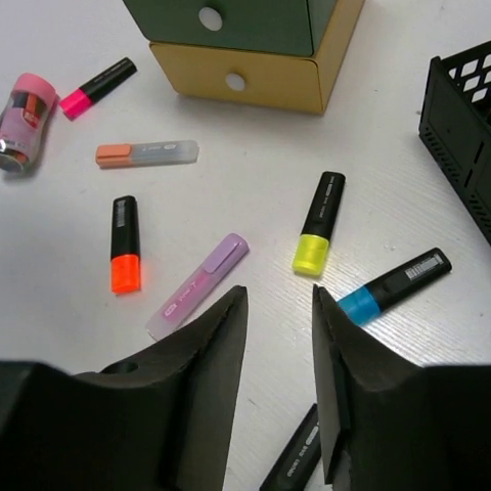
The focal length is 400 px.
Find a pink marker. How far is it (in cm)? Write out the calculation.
Pixel: (228, 253)
Opposite edges: (152, 336), (242, 238)
Apparent size = √((242 - 152)² + (336 - 238)²) = 133 px
Real size ≈ 11.9 cm
Distance from the camera = focal length × real size / apparent size = 400 × 11.9 / 133 = 35.8 cm
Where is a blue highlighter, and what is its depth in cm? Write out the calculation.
Pixel: (378, 296)
Opposite edges: (387, 272), (403, 298)
Apparent size = √((403 - 387)² + (298 - 272)²) = 31 px
Real size ≈ 2.5 cm
Distance from the camera = focal length × real size / apparent size = 400 × 2.5 / 31 = 32.3 cm
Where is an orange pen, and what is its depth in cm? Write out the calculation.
Pixel: (126, 251)
Opposite edges: (112, 244), (139, 244)
Apparent size = 139 - 112 = 27 px
Real size ≈ 2.6 cm
Distance from the camera = focal length × real size / apparent size = 400 × 2.6 / 27 = 38.5 cm
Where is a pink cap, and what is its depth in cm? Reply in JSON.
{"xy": [28, 82], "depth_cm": 48.0}
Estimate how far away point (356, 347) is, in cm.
9.0
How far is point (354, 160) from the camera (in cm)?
40.7
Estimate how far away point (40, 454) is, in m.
0.033
